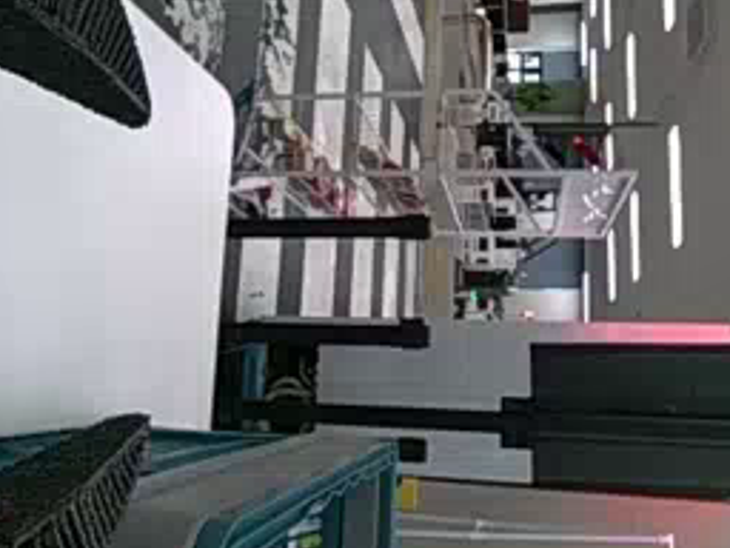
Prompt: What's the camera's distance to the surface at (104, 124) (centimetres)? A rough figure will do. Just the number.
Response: 52

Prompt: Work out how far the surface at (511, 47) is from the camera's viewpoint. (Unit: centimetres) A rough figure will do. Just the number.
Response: 616

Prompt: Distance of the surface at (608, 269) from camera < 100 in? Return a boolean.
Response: False

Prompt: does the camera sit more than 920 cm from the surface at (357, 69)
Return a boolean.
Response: False

